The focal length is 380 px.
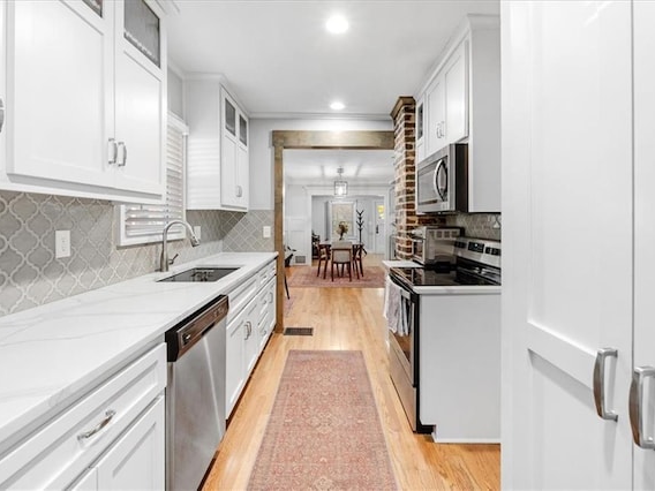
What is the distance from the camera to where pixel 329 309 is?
550 cm

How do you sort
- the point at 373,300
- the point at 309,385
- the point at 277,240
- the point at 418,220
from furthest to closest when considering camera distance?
the point at 373,300
the point at 277,240
the point at 418,220
the point at 309,385

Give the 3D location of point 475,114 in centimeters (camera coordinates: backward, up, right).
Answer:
(-227, 79, 89)

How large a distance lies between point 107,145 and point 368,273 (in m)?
7.88

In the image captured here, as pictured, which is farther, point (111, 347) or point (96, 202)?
point (96, 202)

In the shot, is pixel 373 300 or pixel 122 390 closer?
pixel 122 390

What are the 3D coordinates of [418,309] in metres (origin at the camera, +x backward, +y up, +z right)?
(-2.15, -0.36, 0.52)

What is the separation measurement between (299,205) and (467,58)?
9.03 meters

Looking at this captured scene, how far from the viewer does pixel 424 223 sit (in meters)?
3.49

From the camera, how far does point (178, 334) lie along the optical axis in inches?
54.3

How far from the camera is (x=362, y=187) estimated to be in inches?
457

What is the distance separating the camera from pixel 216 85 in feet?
10.4

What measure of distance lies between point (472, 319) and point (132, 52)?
2.15 meters

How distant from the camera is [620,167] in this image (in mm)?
659

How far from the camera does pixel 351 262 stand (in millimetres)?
8309

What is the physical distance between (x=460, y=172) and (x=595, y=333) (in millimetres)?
1773

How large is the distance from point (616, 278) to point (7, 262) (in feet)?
6.03

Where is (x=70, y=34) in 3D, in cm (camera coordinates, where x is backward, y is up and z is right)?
(-126, 70, -85)

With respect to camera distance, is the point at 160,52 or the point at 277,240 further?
the point at 277,240

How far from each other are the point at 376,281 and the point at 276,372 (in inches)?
194

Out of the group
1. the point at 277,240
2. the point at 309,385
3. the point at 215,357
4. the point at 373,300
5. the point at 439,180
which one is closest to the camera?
the point at 215,357

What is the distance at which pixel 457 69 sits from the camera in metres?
2.46

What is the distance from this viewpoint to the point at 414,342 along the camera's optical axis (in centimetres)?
218
